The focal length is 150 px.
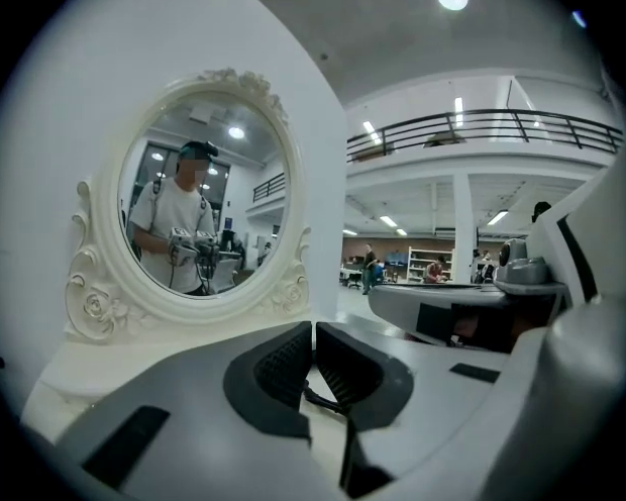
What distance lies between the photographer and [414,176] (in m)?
1.92

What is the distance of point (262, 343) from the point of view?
0.07m

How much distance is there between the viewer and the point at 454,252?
14.593 feet

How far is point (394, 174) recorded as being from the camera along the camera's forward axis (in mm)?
2125

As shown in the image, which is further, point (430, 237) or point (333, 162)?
point (430, 237)

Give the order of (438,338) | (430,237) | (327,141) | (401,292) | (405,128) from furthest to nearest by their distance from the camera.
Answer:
(430,237) > (405,128) > (327,141) > (401,292) > (438,338)

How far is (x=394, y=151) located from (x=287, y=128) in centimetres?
277.0

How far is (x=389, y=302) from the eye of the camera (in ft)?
0.33

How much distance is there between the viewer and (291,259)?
1.554 ft

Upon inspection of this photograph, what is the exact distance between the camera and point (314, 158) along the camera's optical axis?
0.57m

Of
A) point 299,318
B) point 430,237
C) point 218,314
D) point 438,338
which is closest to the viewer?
point 438,338

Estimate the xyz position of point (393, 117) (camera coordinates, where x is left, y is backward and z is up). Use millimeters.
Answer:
(-2082, -2906, 3412)

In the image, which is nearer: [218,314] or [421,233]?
[218,314]

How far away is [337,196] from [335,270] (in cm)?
37.9

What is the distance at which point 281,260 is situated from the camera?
0.44 meters

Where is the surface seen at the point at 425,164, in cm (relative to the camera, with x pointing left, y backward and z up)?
(-166.3, -177.0, 126.2)

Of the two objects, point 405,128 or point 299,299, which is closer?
point 299,299

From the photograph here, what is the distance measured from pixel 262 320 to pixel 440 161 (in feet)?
8.98

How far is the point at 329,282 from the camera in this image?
2.414 feet

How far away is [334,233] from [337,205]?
0.488 ft

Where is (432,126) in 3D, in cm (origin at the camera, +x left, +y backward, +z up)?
(-204.1, -174.8, 208.5)

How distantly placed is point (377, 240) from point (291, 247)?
5348 mm

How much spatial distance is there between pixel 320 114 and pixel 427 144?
257.7 cm
